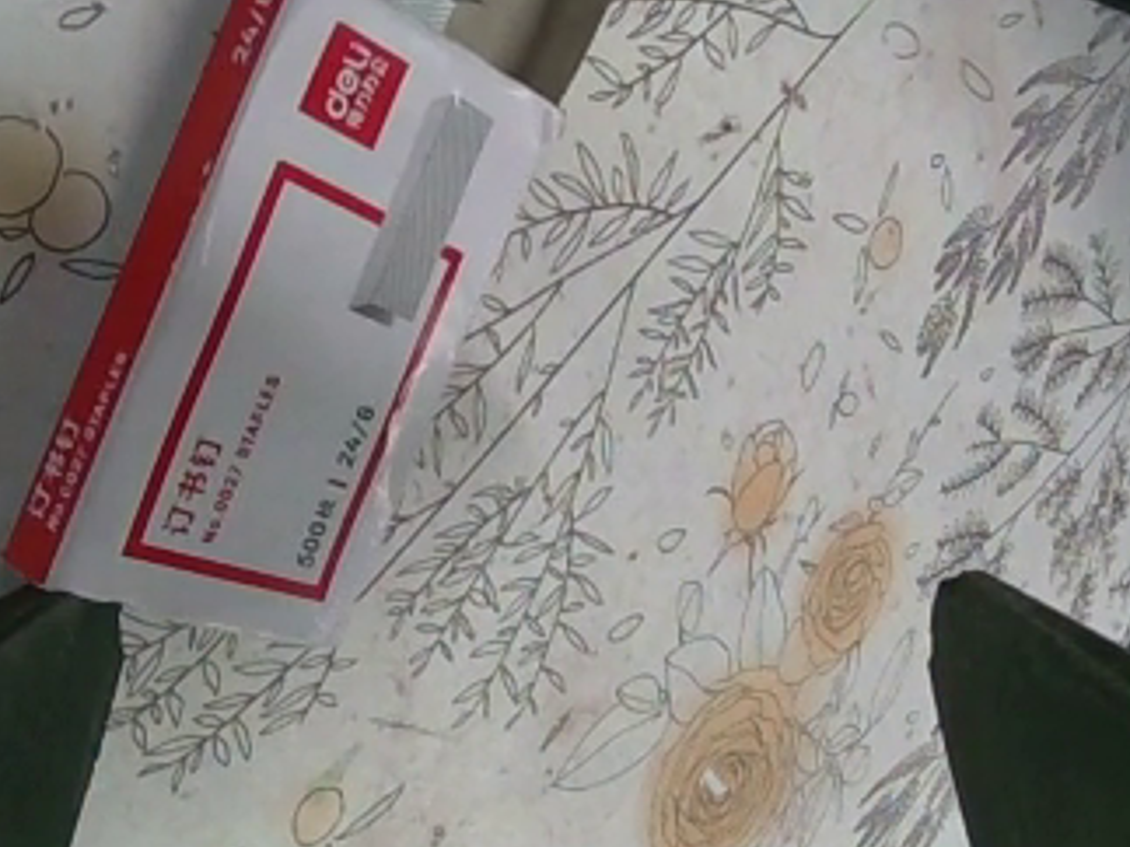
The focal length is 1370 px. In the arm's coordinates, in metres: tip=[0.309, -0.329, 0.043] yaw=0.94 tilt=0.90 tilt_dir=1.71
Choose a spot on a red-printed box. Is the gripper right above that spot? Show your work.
Red-printed box: pixel (334, 208)
Spot straight below the gripper: (345, 513)
Error right in the image ≈ -0.010 m
Error up in the image ≈ 0.041 m
Image right, in the arm's axes = (cos(yaw), sin(yaw)) = (cos(0.94), sin(0.94)) = (0.590, 0.808)
Image up, in the arm's axes = (-sin(yaw), cos(yaw)) = (-0.808, 0.590)
Move = error right × image right + error up × image up = -0.010 × (0.590, 0.808) + 0.041 × (-0.808, 0.590) = (-0.039, 0.016) m
New position = tip + move = (0.309, -0.329) + (-0.039, 0.016) = (0.270, -0.313) m
Length of the move = √((-0.039)² + 0.016²) = 0.042 m
Lined up (within 0.02 m)? 0.042 ≥ 0.02, so no
